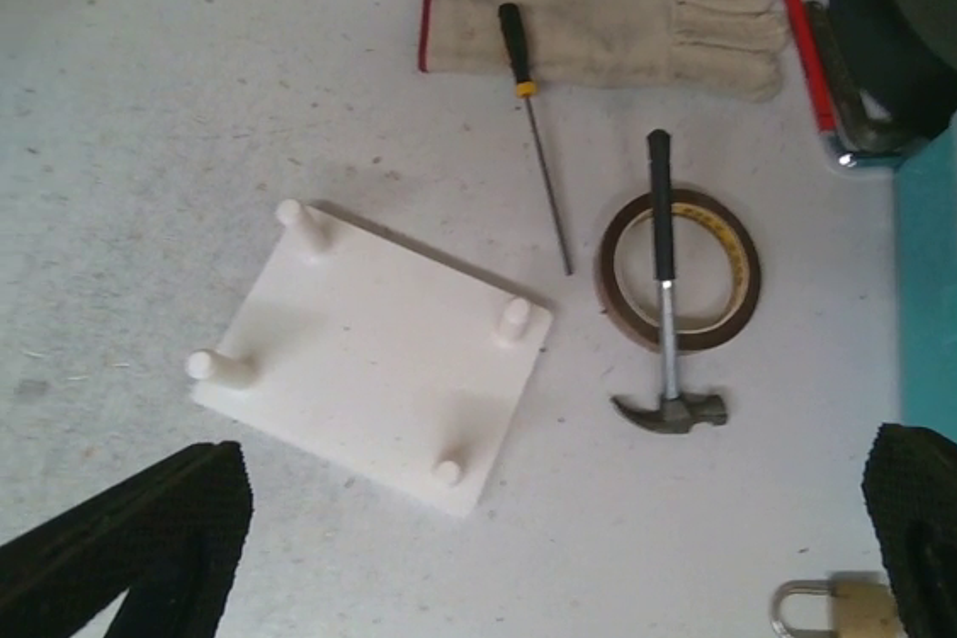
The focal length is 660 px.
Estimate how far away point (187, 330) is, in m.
0.361
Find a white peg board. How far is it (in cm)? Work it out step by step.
Position in the image: (366, 353)
Edges: (246, 297), (514, 412)
Size in the image = √((514 − 246)² + (412 − 297)²) = 292 px
Real size ≈ 16.0 cm
Depth = focal length × real size / size in the image = 660 × 16.0 / 292 = 36.2 cm
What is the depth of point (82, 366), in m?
0.348
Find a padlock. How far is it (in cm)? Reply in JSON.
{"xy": [833, 616], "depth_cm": 35.4}
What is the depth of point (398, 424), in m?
0.349
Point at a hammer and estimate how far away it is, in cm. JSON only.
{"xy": [667, 327], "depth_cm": 36.5}
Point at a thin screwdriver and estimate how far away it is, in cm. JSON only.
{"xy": [536, 131], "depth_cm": 41.0}
